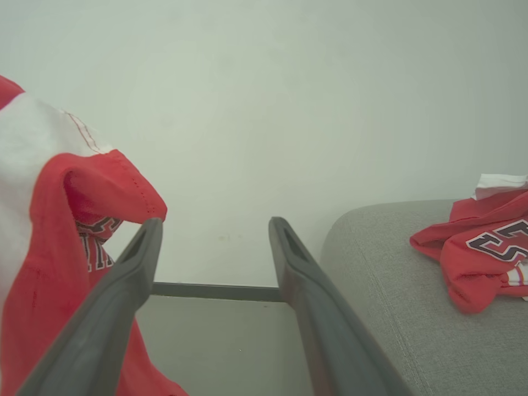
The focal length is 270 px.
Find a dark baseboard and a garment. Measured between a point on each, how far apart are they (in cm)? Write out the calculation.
Dark baseboard: pixel (246, 293), depth: about 77.8 cm
Garment: pixel (503, 246), depth: about 26.4 cm
Difference in the image plane: about 29.4 cm
Depth difference = 77.8 - 26.4 = 51.4 cm
Distance = sqrt(difference in the image plane^2 + depth difference^2) = sqrt(29.4^2 + 51.4^2) = 59.2 cm
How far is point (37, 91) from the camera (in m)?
0.629
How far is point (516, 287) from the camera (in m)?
0.256
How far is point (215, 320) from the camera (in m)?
0.743
